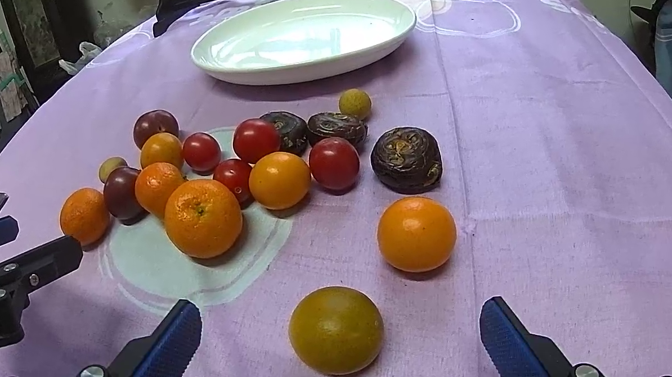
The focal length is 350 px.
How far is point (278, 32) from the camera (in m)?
0.413
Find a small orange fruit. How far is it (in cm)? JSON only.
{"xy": [415, 233], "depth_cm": 15.5}
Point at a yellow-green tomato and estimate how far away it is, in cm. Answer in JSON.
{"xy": [336, 330], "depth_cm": 12.7}
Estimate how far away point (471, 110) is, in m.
0.259
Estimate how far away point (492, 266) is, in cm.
16.8
